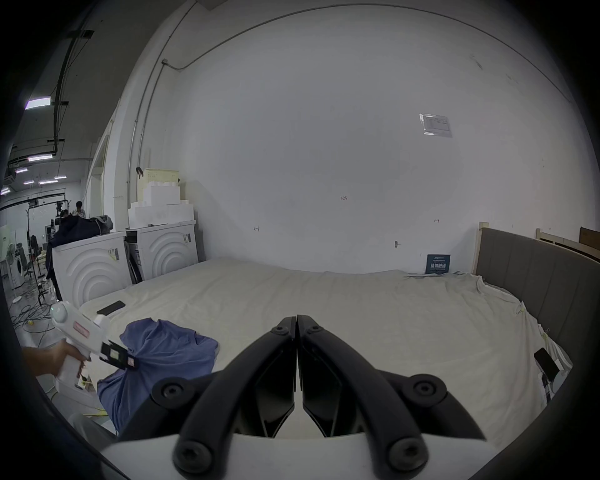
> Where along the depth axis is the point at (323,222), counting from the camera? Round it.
115 cm
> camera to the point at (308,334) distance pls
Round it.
8 cm
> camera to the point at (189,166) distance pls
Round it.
149 cm
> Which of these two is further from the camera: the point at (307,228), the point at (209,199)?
the point at (209,199)
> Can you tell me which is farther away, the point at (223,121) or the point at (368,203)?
the point at (223,121)
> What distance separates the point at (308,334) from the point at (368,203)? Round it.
108 cm
